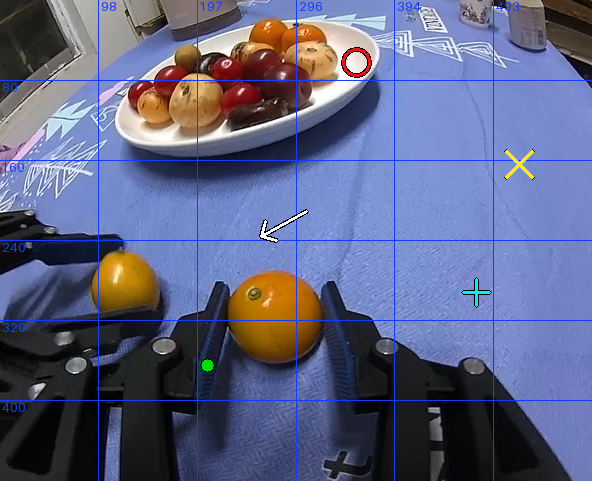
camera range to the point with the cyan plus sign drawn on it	12.4 cm
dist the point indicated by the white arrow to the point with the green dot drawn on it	9.4 cm
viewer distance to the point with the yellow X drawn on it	16.1 cm
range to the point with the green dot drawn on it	7.9 cm
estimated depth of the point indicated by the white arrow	16.5 cm
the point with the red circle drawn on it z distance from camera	24.1 cm
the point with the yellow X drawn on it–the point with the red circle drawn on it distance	17.3 cm
